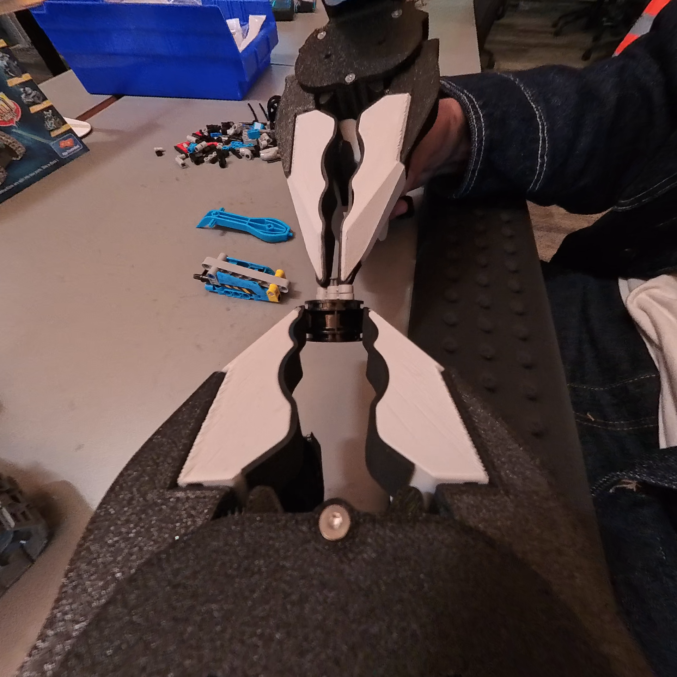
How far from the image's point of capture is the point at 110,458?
17.1cm

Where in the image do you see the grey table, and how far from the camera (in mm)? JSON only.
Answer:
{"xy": [110, 329], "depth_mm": 221}

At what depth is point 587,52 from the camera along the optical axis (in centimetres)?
259.4

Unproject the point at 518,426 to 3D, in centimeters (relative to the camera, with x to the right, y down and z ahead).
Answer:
(10.1, 4.9, 15.9)

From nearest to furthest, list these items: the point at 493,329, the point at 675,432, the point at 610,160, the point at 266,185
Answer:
the point at 493,329, the point at 675,432, the point at 610,160, the point at 266,185

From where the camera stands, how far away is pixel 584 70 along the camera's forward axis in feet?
0.768

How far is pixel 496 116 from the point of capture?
0.744 ft

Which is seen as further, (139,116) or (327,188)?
(139,116)

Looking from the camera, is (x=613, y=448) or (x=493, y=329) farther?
(x=613, y=448)

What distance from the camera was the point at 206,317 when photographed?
8.94 inches

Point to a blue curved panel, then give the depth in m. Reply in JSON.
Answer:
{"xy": [245, 229], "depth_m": 0.273}

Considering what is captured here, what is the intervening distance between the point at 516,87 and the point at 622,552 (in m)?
0.356

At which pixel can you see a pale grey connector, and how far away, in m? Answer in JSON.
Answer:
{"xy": [335, 292], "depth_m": 0.143}

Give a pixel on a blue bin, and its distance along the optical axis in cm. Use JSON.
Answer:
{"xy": [153, 55], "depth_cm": 41.4}

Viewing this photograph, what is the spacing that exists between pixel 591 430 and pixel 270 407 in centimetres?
31.0

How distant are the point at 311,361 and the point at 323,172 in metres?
0.119

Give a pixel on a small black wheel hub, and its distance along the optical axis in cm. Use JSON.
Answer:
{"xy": [334, 322], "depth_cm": 13.4}

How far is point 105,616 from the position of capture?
1.61 inches

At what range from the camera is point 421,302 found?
215 millimetres

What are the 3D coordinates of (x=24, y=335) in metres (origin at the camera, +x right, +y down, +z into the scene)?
(-0.242, -0.003, 0.218)

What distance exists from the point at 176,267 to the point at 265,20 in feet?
1.800

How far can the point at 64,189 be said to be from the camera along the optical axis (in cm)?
32.3
